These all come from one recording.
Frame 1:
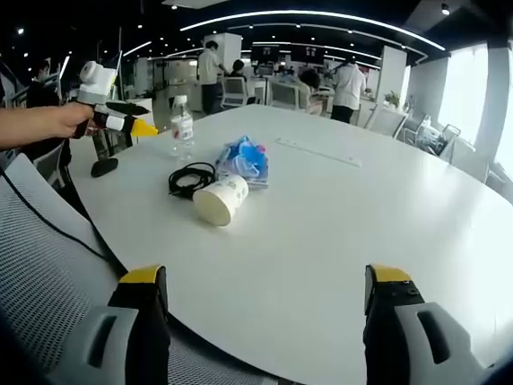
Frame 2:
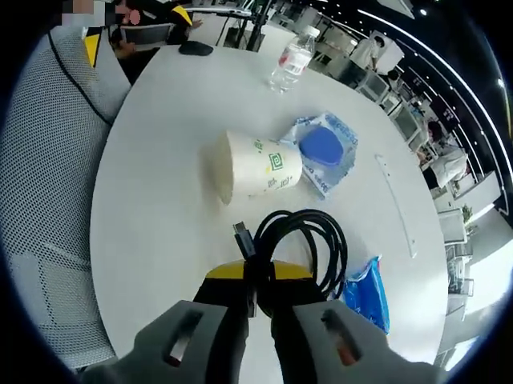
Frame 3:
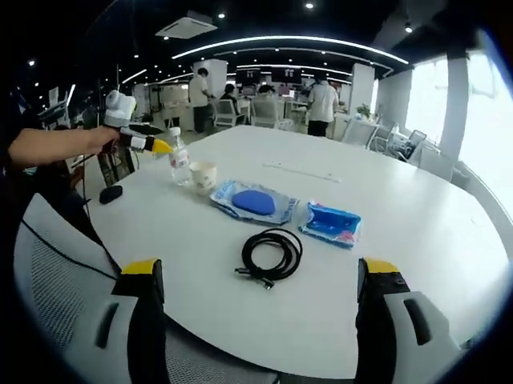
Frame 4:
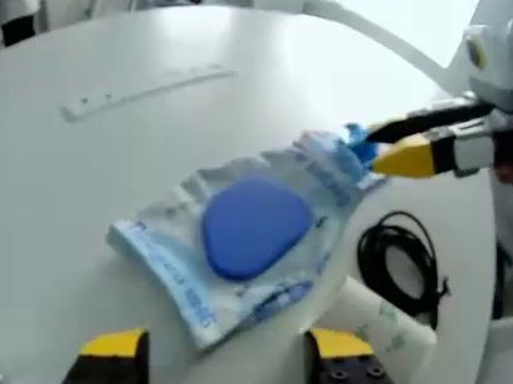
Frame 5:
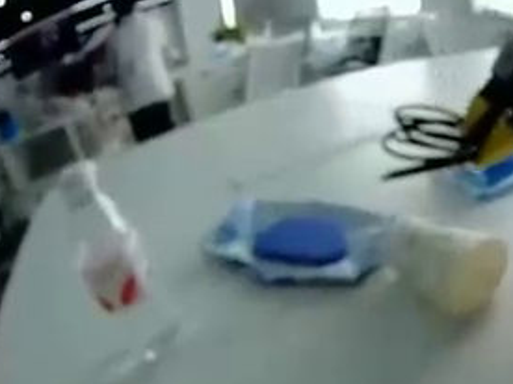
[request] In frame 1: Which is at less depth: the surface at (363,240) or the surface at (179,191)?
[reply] the surface at (363,240)
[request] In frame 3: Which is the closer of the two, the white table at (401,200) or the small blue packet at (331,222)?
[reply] the small blue packet
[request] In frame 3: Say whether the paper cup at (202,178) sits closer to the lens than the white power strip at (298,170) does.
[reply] yep
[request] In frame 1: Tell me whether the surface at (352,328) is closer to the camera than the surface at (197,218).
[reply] yep
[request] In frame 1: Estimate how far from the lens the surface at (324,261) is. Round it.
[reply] roughly 0.26 m
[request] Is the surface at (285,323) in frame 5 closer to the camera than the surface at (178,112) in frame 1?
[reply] yep
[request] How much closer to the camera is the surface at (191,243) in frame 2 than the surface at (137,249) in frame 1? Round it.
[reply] 0.11 m
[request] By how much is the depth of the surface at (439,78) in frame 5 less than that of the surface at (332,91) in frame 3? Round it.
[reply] 1.28 m
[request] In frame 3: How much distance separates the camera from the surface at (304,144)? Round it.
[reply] roughly 0.87 m
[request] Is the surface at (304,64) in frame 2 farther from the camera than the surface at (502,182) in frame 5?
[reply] nope
